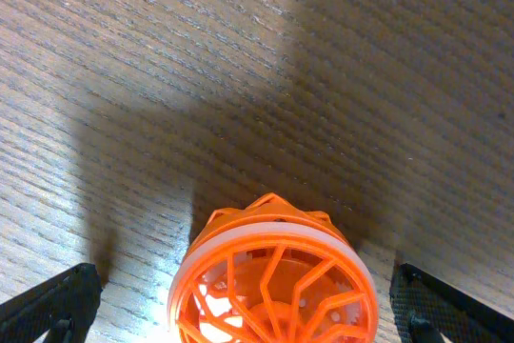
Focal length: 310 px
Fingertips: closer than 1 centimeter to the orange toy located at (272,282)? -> nope
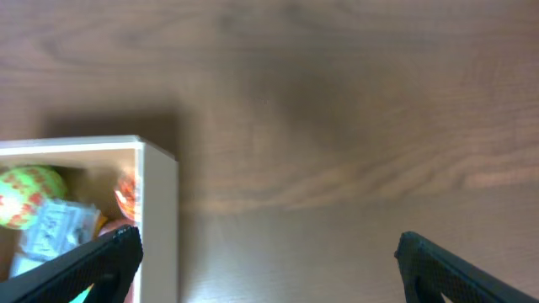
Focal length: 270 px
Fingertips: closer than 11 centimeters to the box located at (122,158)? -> nope
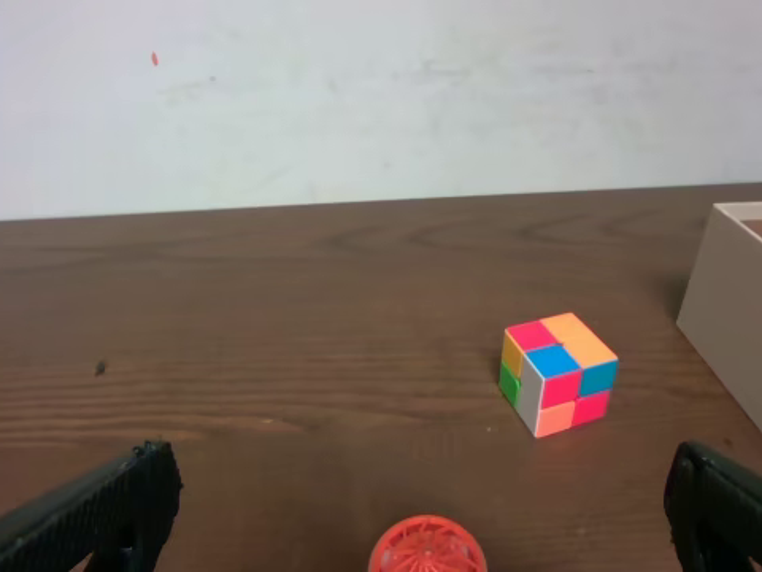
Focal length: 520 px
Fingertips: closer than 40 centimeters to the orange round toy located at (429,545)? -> yep
